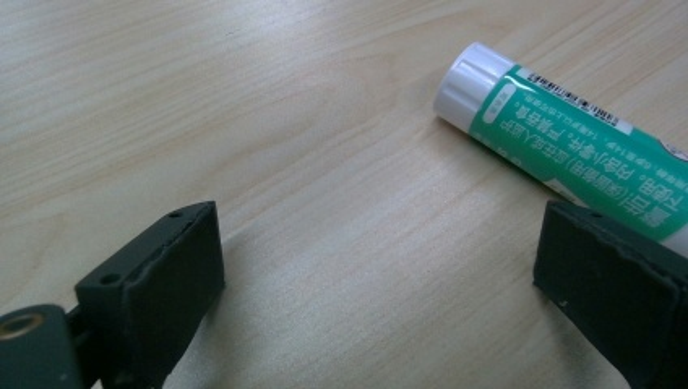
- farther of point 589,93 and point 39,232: Point 589,93.
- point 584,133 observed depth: 9.8 centimeters.
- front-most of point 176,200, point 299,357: Point 299,357.
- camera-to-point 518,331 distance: 9.8 centimeters.
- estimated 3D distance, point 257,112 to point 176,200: 4.3 centimeters.
